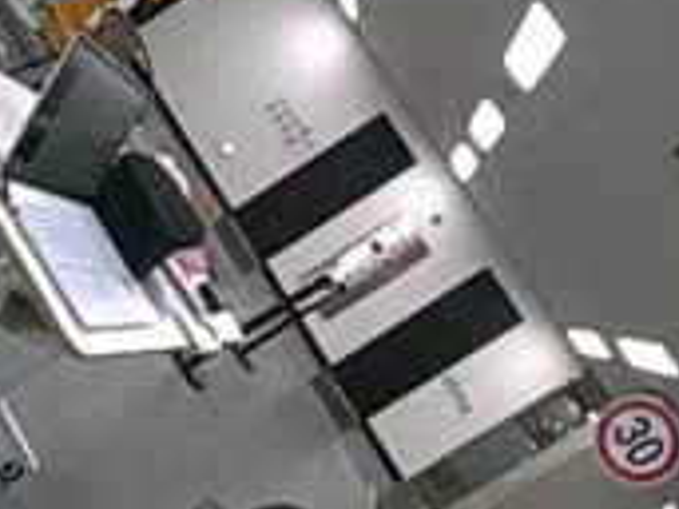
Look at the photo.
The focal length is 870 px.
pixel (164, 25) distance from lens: 7.9m.
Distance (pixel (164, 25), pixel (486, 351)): 4.7m.
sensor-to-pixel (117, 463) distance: 3.0m.
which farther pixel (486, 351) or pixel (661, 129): Pixel (486, 351).
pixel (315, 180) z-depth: 8.5m.
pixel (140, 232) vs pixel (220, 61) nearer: Pixel (140, 232).
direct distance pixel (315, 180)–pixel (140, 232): 7.1m.
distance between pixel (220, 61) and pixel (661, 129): 4.6m.
